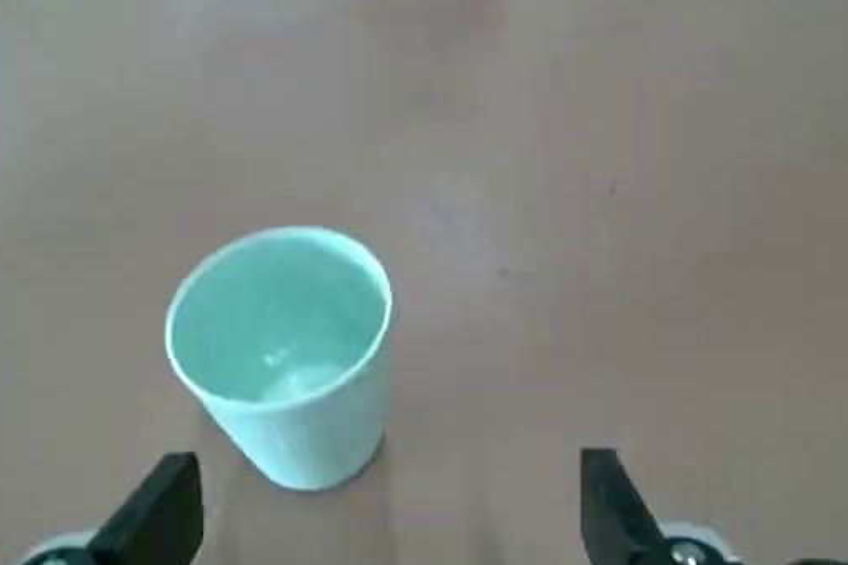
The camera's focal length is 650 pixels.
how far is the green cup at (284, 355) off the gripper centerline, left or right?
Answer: Left: 6 centimetres
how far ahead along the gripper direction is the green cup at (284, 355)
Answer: 12 centimetres
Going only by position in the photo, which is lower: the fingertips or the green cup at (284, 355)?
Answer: The fingertips
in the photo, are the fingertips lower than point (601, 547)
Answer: No
